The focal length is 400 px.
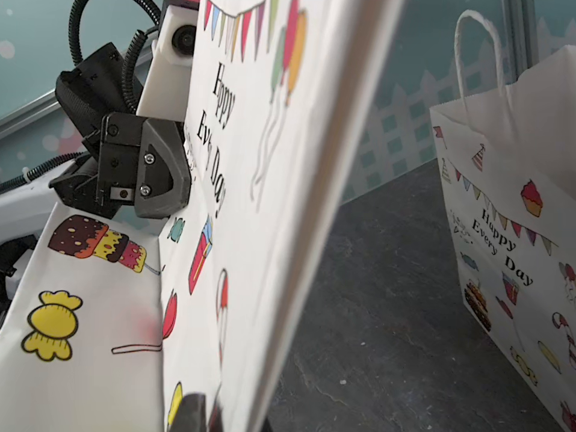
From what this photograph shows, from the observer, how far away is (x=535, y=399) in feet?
1.557

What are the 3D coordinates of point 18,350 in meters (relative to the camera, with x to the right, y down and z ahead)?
(-0.111, 0.052, 0.152)

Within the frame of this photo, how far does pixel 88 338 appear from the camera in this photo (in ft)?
0.568

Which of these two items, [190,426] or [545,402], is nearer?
[190,426]

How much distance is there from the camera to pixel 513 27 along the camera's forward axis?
832 millimetres

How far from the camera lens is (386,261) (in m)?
0.692

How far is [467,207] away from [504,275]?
0.226ft

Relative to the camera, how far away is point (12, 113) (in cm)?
62.7

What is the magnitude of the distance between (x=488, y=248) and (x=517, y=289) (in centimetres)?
4.2

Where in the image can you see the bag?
[306, 98]

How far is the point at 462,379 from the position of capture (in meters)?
0.510

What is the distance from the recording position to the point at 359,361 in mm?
566

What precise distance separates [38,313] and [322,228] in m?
0.164

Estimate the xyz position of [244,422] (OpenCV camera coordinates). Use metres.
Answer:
(-0.009, 0.035, 0.075)

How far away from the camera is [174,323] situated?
17.8 centimetres

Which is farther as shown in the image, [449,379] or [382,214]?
[382,214]

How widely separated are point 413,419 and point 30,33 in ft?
2.487
